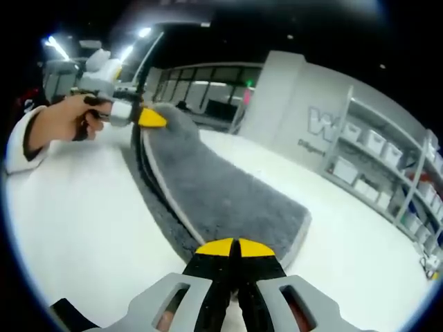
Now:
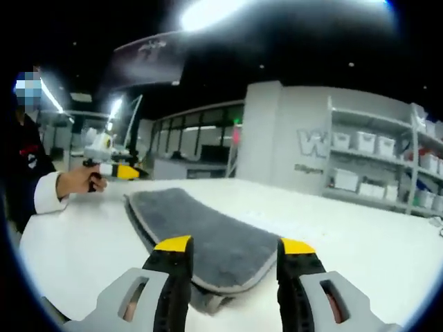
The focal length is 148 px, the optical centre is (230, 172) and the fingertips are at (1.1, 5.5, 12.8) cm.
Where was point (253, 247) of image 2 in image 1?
[281, 212]
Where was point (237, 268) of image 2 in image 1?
[270, 238]
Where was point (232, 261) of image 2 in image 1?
[260, 226]
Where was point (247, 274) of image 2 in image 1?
[282, 250]
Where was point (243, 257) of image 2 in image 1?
[272, 222]
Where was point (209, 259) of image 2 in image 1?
[232, 219]
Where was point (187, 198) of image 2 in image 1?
[199, 143]
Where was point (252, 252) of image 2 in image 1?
[281, 218]
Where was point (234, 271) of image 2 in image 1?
[266, 241]
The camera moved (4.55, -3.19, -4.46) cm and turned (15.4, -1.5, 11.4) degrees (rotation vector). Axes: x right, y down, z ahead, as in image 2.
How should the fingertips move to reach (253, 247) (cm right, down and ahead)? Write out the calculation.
Same point in image 1: (281, 212)
Lens distortion: small
Corrected for the turn = (281, 212) rotated by (-15.4, 1.5, -11.4) degrees = (303, 246)
Shift in x = 303 - 253 = 50 px
Pixels from centre = 303 - 230 = 73 px
Depth = (focal length * move right - pixels from centre * move ahead) / shift = (148 * 4.55 - 73 * (-4.46)) / 50 = (673.4 - (-325.58)) / 50 = 998.98 / 50 = 20.0 cm
Right of the camera: about 3.5 cm
Down from the camera: about 11.2 cm
Offset = (right, down, depth) - fingertips = (3.5, 11.2, 20.0) - (1.1, 5.5, 12.8) = (2.4, 5.7, 7.2) cm
If I closed now, would that point be between the fingertips? no
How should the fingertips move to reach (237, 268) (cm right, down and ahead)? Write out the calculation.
Same point in image 1: (270, 238)
Lens distortion: large, but it mostly cancels out here
Corrected for the turn = (270, 238) rotated by (-15.4, 1.5, -11.4) degrees = (300, 282)
Shift in x = 300 - 237 = 63 px
Pixels from centre = 300 - 230 = 70 px
Depth = (focal length * move right - pixels from centre * move ahead) / shift = (148 * 4.55 - 70 * (-4.46)) / 63 = (673.4 - (-312.2)) / 63 = 985.6 / 63 = 15.6 cm
Right of the camera: about 0.9 cm
Down from the camera: about 12.0 cm
Offset = (right, down, depth) - fingertips = (0.9, 12.0, 15.6) - (1.1, 5.5, 12.8) = (-0.2, 6.5, 2.8) cm
If I closed now, would that point be between the fingertips? no
